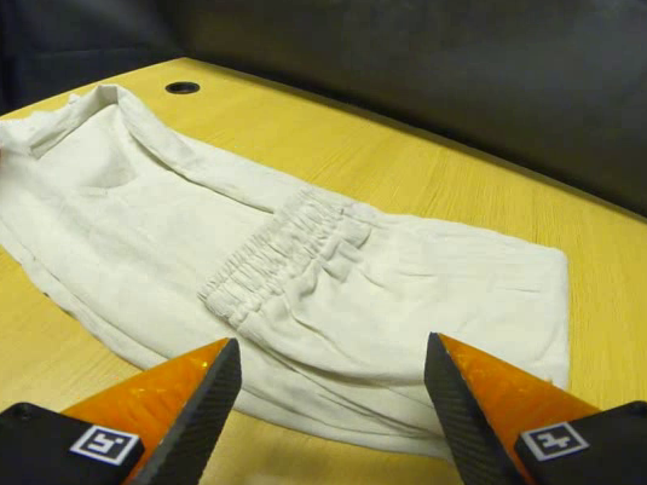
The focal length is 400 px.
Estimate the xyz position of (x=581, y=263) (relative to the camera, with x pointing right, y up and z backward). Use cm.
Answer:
(28.5, -3.7, -36.5)

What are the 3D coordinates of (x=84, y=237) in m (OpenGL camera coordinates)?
(-0.202, -0.003, -0.284)

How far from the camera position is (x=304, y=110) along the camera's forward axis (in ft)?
1.781

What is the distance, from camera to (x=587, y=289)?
1.094 ft

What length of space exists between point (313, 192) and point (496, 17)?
1.104 feet

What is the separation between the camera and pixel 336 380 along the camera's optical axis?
0.702 feet

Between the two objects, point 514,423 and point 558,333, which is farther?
point 558,333

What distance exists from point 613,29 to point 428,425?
0.497 meters

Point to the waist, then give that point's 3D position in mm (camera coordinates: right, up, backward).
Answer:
[271,255], at (-34, -10, -249)

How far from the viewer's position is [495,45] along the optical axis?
1.246 feet

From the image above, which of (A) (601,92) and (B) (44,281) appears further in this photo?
(A) (601,92)

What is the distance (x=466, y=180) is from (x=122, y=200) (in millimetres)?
396

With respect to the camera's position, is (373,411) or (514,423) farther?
(373,411)

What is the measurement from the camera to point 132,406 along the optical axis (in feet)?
0.321

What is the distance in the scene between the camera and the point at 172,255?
0.286 meters

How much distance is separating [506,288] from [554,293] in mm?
46

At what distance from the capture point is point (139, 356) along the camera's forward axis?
225 millimetres

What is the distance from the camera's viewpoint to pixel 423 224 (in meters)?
0.319
